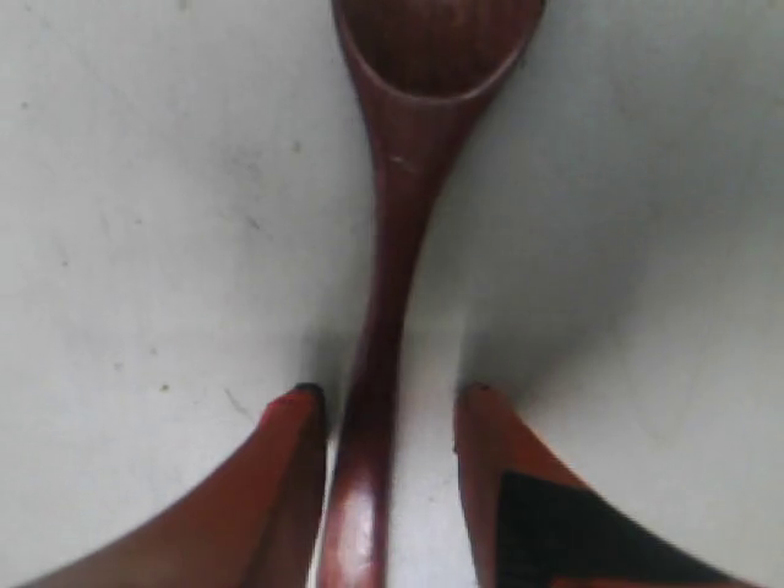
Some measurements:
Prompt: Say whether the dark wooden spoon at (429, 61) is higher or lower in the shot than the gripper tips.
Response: Higher.

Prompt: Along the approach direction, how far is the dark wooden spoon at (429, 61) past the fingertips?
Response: About 0.7 cm.

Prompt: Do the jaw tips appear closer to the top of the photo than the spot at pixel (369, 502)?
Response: Yes.

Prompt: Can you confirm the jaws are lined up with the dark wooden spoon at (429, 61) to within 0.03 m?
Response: No.

